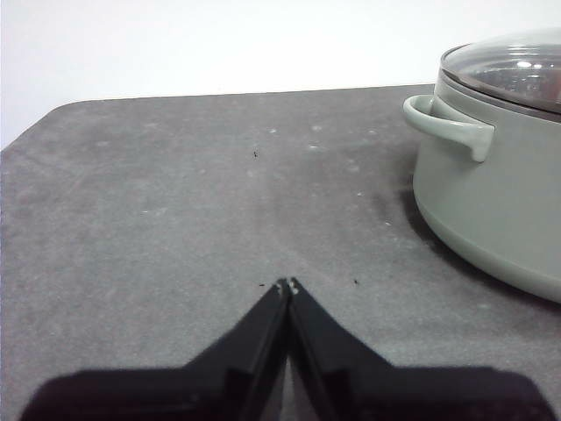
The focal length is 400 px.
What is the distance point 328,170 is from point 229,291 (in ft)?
0.733

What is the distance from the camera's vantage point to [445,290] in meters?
0.299

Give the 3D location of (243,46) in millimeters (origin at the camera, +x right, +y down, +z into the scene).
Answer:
(-78, -294, 714)

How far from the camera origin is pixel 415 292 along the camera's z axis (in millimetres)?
299

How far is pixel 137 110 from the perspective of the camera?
0.687 m

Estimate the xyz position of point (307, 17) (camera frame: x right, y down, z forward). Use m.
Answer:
(0.036, -0.339, 0.698)

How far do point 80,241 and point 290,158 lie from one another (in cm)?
25.7

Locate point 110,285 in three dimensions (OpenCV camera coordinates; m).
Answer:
(-0.138, 0.058, 0.313)

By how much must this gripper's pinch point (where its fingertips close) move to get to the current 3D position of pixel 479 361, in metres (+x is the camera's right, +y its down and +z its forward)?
(0.118, 0.066, 0.113)

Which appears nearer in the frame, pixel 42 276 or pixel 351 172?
pixel 42 276

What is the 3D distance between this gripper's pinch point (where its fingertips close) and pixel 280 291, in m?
0.016

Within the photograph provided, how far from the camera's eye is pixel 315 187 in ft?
1.447

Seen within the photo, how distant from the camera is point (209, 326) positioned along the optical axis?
275 mm

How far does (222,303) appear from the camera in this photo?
0.293 m

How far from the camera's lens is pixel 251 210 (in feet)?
1.319

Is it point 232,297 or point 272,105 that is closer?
point 232,297

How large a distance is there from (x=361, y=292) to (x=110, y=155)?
1.281ft

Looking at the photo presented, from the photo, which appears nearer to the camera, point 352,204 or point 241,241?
point 241,241

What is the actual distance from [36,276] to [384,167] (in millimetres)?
369

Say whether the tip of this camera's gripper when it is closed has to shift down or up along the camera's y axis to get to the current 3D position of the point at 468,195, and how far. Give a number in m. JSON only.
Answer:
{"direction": "up", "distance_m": 0.038}

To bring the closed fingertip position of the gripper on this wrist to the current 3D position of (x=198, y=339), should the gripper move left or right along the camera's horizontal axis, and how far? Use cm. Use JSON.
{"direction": "left", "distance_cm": 5.9}

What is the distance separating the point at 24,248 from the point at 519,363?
396 mm

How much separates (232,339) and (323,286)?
0.730 feet

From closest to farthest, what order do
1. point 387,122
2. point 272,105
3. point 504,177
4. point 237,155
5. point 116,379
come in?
point 116,379 < point 504,177 < point 237,155 < point 387,122 < point 272,105

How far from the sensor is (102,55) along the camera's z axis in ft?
2.289

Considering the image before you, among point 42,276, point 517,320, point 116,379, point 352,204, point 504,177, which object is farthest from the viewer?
point 352,204

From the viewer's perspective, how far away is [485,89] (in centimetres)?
25.6
